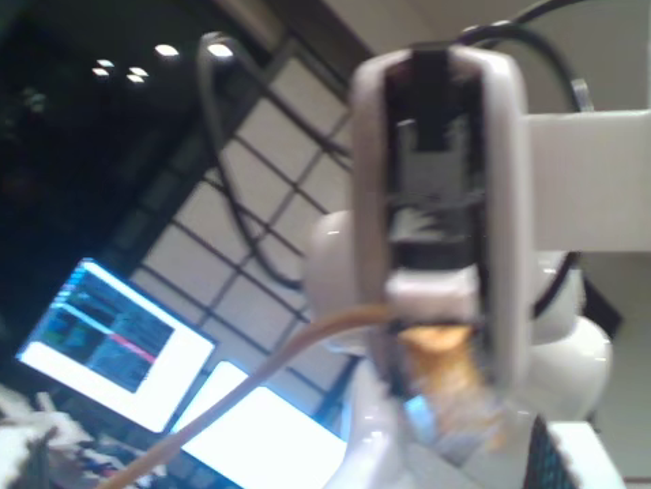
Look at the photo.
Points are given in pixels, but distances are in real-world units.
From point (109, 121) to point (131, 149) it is 0.4 ft.
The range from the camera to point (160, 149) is 10.9 ft.
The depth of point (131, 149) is 10.8 ft.
